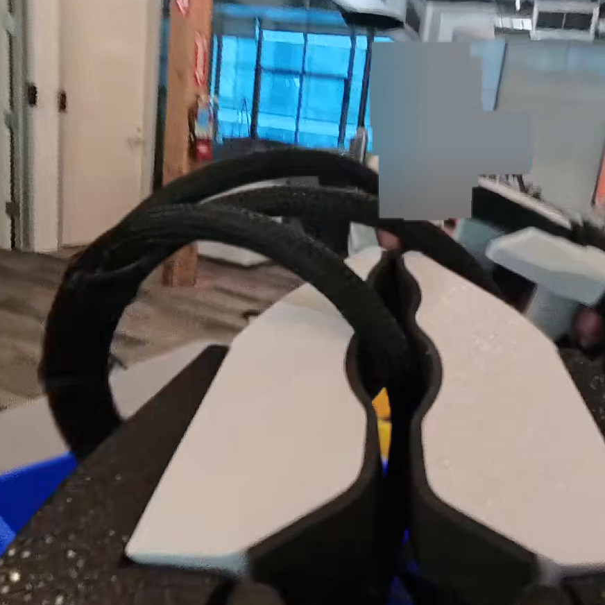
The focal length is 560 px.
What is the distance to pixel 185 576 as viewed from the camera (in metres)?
0.065

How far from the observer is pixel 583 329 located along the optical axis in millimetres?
231

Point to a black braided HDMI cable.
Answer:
(74, 323)

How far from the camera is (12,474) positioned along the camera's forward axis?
1.205ft

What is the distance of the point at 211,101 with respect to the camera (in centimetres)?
383.7

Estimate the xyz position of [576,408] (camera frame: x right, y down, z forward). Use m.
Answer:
(0.042, 0.016, 0.078)

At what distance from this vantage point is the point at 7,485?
1.195 feet

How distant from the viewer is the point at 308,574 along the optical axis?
0.070 m

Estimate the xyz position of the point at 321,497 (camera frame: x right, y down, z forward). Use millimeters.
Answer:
(3, 24, 71)

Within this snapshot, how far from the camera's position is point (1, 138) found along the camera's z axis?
174.82 inches

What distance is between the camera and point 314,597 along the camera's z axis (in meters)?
0.074
